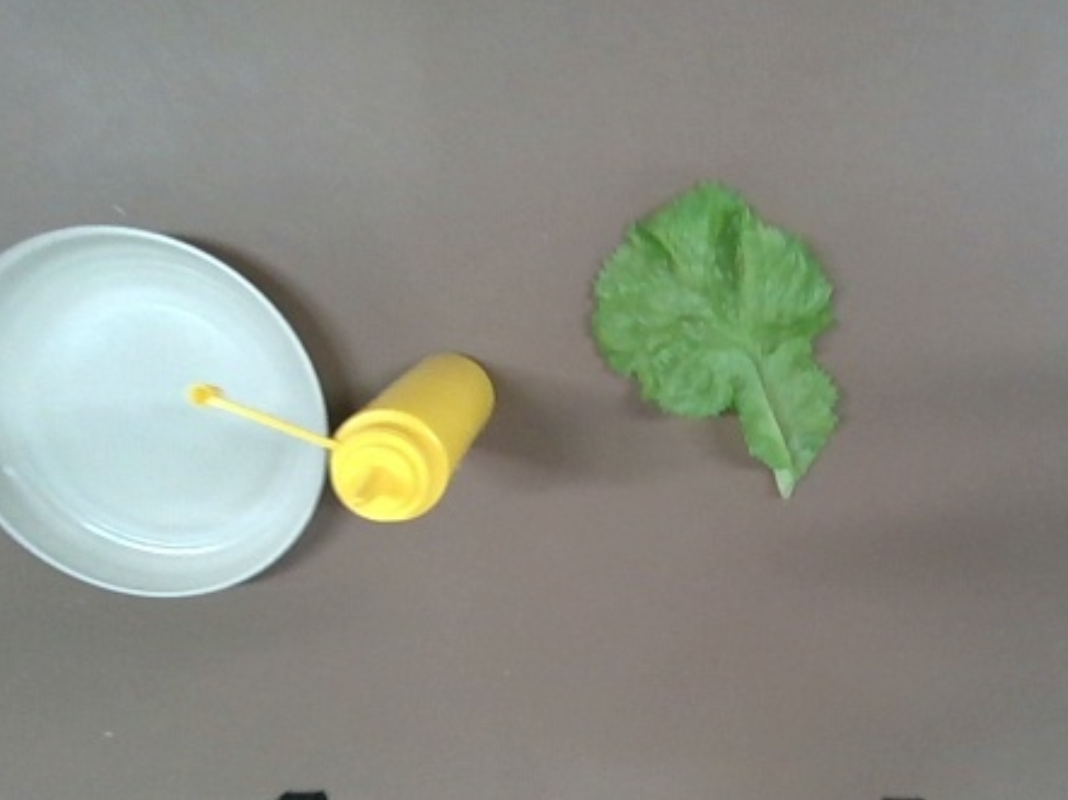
Of the lettuce leaf at [709, 296] and the yellow squeeze bottle at [397, 453], the one in front from the camera's view is the yellow squeeze bottle.
The breadth of the lettuce leaf at [709, 296] is about 0.140 meters.
